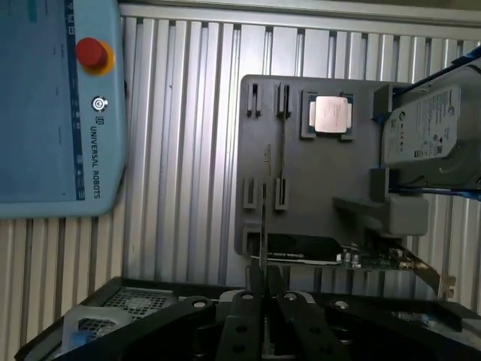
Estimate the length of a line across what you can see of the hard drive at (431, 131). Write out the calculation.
Real span ≈ 9.9 cm
Opposite edges: (431, 80), (431, 188)
Apparent span = 188 - 80 = 108 px
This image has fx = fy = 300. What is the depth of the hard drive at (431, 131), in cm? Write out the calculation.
Distance = focal length × real span / apparent span = 300 × 9.9 / 108 = 27.5 cm
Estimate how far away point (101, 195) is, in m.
0.33
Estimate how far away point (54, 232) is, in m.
0.36
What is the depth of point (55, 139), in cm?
32.6
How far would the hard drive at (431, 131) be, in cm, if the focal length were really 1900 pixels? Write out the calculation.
Distance = focal length × real span / apparent span = 1900 × 9.9 / 108 = 174.2 cm
